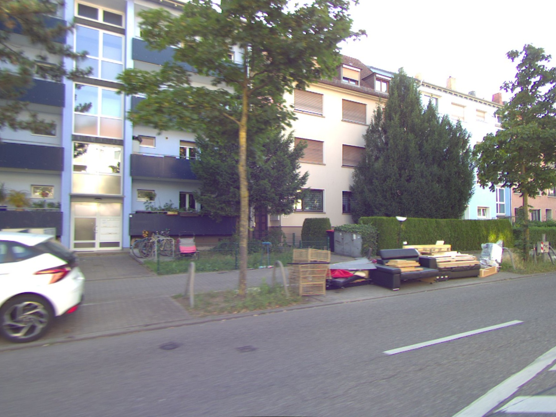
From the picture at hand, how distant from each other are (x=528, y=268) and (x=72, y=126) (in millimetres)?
19709

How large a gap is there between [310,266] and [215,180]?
7.48m

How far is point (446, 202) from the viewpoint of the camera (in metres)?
19.2

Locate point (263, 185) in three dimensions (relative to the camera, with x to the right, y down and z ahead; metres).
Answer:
(-0.55, -0.86, 13.27)

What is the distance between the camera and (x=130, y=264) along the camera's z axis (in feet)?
38.5

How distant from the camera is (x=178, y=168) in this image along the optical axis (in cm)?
1751

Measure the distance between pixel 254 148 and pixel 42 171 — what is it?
1260cm

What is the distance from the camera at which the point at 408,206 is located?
1869 centimetres

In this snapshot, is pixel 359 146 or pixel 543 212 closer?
pixel 359 146

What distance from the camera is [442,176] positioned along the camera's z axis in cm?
1927

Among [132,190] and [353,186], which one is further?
[353,186]

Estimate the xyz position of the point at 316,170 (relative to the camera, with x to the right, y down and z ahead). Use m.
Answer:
(2.47, -2.37, 21.93)

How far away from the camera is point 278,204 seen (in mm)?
14229

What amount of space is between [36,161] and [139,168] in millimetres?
4124

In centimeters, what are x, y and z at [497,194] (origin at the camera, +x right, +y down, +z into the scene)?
(2114, -131, 3306)

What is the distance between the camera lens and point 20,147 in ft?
47.3

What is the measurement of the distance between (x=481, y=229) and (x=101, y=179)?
1997 cm

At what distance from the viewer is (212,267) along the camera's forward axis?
11045 mm

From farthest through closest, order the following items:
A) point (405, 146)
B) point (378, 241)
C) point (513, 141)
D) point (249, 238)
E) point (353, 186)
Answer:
point (353, 186) > point (405, 146) > point (249, 238) > point (378, 241) > point (513, 141)

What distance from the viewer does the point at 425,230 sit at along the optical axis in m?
16.3

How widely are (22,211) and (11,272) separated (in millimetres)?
12056

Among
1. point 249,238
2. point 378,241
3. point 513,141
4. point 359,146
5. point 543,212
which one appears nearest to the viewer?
point 513,141

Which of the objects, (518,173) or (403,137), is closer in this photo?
(518,173)
